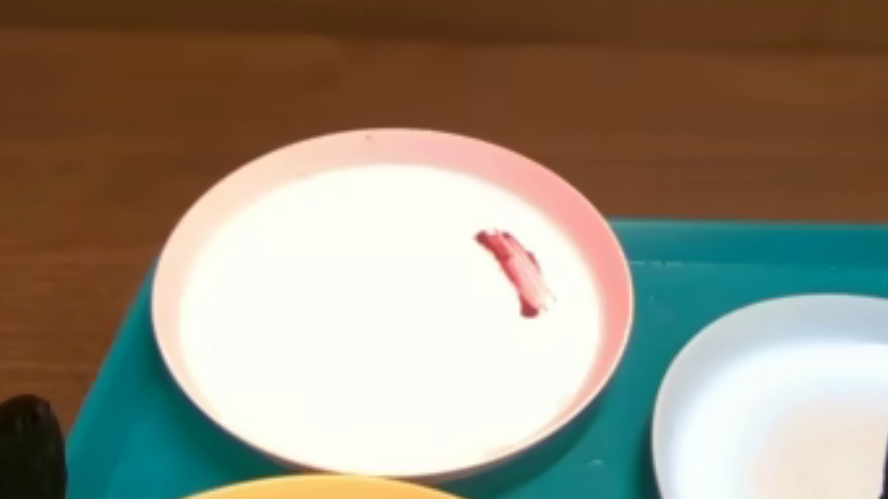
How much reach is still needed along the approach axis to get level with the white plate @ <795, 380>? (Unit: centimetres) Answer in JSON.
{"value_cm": 18.1}
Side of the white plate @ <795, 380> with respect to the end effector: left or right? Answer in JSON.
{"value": "right"}
